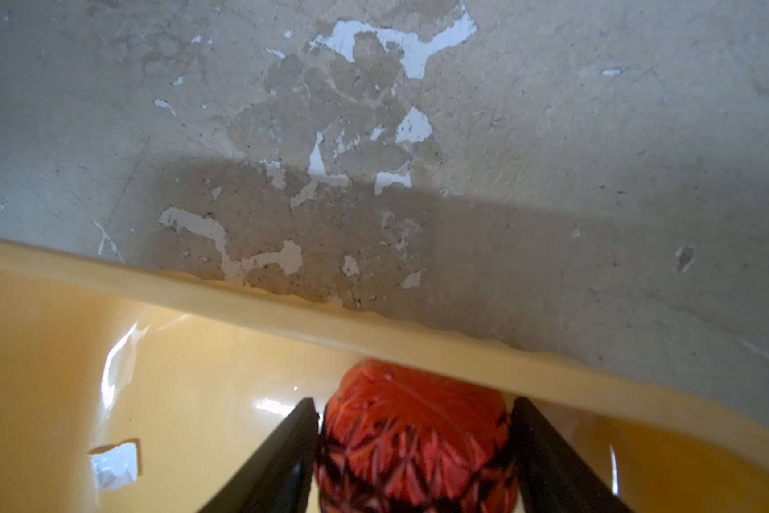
which closer to hand, the faceted red ornament or the shallow yellow plastic tray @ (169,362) = The faceted red ornament
